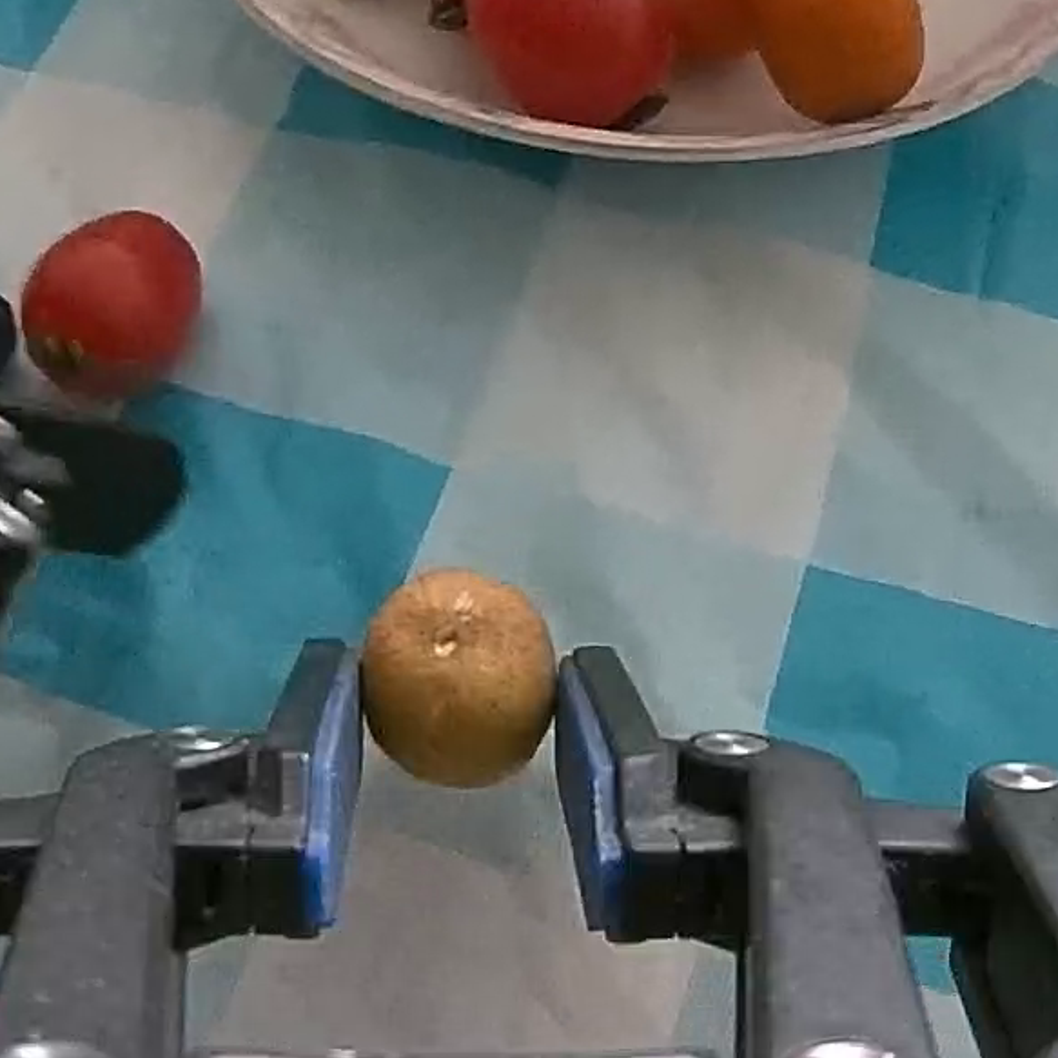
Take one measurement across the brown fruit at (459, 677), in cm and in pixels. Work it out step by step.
Real span ≈ 2.4 cm
Endpoints: (459, 568), (459, 788)
Apparent span = 788 - 568 = 220 px
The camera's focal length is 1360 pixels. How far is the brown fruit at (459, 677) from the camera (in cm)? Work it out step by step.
Distance = focal length * real span / apparent span = 1360 * 2.4 / 220 = 14.8 cm
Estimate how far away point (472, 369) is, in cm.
21.5
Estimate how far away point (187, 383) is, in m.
0.217
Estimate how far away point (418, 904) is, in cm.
17.1
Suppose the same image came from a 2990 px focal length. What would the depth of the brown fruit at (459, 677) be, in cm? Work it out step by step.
Distance = focal length * real span / apparent span = 2990 * 2.4 / 220 = 32.6 cm
